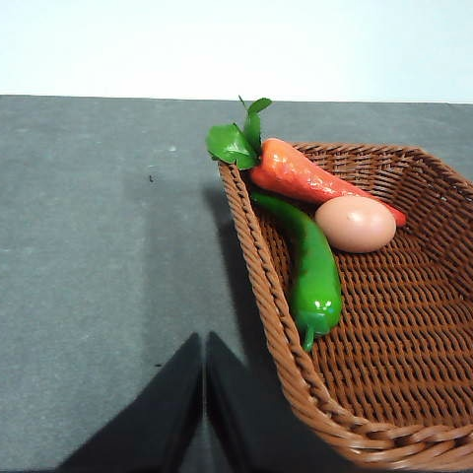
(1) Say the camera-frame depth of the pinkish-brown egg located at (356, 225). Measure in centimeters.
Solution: 33.0 cm
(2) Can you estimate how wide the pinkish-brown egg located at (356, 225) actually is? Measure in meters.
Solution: 0.059 m
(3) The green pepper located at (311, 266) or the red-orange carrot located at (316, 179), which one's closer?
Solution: the green pepper
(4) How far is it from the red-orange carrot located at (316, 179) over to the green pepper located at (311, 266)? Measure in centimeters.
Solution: 10.4 cm
